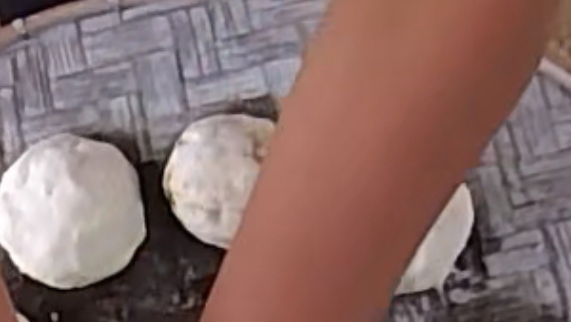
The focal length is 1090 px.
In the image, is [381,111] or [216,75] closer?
[381,111]

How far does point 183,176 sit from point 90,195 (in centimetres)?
5.6

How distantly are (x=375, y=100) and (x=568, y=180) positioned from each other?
332 mm

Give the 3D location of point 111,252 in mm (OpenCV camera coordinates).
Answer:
(-104, 54, 648)

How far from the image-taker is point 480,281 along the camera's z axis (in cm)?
68.3

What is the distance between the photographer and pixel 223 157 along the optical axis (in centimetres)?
63.8

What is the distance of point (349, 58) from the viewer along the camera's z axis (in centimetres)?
41.2

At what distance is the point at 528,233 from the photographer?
0.69 meters

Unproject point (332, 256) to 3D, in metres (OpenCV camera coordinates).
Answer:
(0.016, 0.034, 0.388)

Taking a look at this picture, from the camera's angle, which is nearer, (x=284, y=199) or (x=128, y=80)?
(x=284, y=199)

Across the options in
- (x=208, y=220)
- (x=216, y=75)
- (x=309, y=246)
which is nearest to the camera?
(x=309, y=246)

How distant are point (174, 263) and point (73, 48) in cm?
15.7

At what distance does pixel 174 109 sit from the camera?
701mm

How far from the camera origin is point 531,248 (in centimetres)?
68.4

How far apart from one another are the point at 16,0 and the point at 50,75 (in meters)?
0.13

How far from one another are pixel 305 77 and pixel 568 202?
316 millimetres

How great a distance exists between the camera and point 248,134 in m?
0.65

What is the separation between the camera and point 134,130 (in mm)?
695

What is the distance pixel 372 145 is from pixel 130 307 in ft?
1.05

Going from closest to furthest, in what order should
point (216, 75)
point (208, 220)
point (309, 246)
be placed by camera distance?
point (309, 246) → point (208, 220) → point (216, 75)

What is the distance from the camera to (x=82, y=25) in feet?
2.34

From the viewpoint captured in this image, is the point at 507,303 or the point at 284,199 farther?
the point at 507,303

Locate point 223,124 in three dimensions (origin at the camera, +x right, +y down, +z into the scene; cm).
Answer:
(-3.7, -2.1, 64.5)
